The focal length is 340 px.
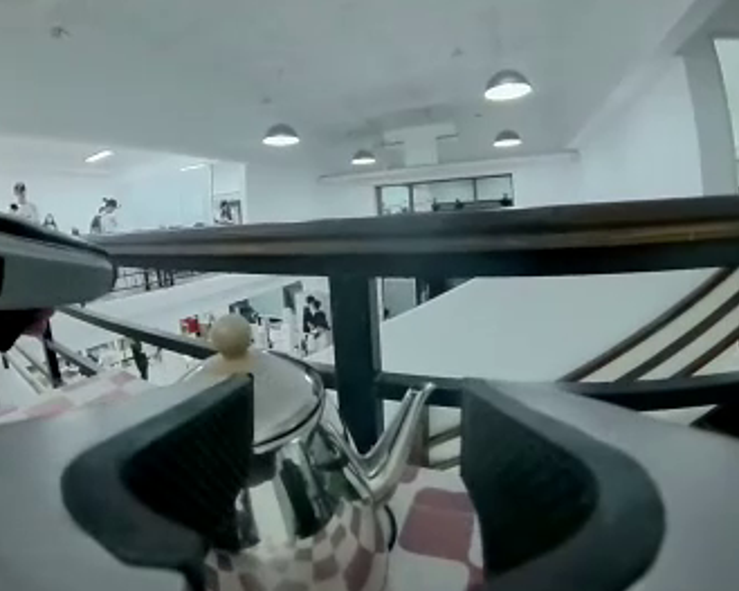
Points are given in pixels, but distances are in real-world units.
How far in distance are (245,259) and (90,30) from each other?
4.42 meters

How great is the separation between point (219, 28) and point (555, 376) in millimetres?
4660

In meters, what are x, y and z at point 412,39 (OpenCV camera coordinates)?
(0.562, -3.121, 3.393)

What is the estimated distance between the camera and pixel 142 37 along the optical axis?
2.79 m

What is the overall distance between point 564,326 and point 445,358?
0.68m

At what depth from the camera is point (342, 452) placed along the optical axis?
198 mm

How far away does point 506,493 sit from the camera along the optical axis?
7.8 cm

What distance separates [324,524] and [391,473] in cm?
5.8

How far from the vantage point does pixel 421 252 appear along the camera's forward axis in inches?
15.76

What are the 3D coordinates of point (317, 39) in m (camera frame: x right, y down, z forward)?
(-0.639, -3.118, 3.365)

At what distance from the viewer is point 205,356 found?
62.5 centimetres

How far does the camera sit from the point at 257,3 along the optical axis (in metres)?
2.66

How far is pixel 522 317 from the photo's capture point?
5.953ft

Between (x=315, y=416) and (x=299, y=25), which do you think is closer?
(x=315, y=416)

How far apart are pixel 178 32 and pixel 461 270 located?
454.4cm

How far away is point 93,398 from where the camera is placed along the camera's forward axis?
1.666ft

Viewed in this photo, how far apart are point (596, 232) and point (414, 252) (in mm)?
206

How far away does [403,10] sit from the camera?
9.494 feet

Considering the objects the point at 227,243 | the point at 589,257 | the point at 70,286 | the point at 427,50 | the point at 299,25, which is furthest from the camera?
the point at 427,50

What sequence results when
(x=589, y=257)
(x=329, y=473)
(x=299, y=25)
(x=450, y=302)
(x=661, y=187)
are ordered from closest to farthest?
(x=329, y=473), (x=589, y=257), (x=450, y=302), (x=661, y=187), (x=299, y=25)

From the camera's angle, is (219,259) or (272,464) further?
(219,259)

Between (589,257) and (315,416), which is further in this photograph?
(589,257)

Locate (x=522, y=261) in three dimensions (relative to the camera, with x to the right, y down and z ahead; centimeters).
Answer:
(17.0, -3.3, 36.0)
